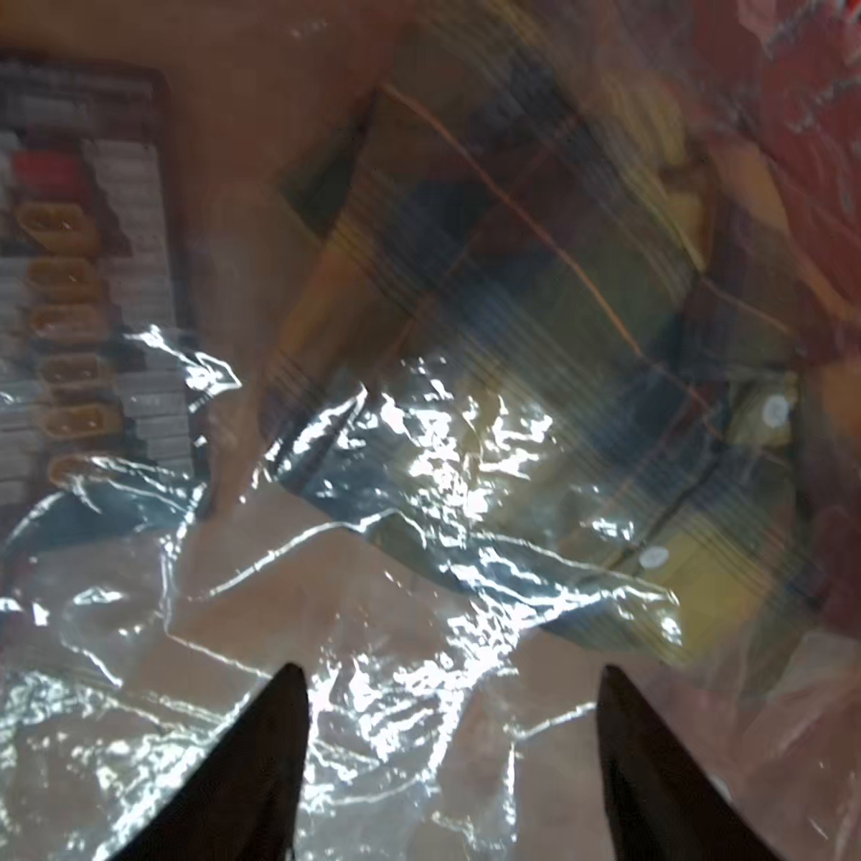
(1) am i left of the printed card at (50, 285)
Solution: Nope
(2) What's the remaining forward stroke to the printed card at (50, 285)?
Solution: Roughly 0.095 metres
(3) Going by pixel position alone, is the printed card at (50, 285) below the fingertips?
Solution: Nope
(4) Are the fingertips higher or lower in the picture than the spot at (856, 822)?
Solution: Higher
